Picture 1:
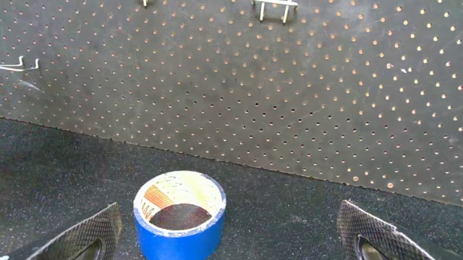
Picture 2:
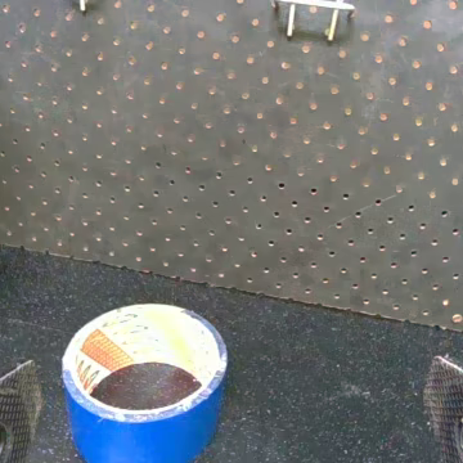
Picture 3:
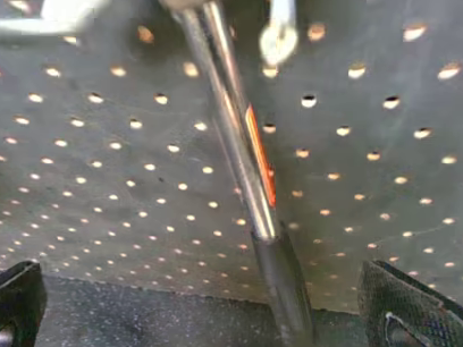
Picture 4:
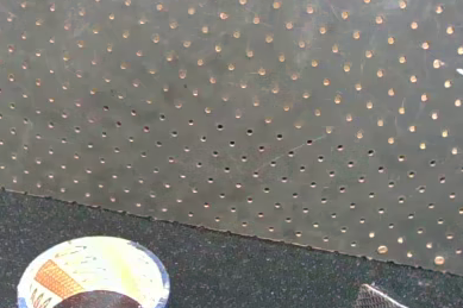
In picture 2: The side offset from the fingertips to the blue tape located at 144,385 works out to 6.2 cm left.
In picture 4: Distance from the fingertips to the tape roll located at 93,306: 20.2 cm.
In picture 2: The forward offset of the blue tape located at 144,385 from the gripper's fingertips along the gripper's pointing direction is 12.3 cm.
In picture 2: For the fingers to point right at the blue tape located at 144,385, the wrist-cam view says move down.
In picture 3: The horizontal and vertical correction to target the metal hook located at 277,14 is 2.1 cm right and 5.9 cm up.
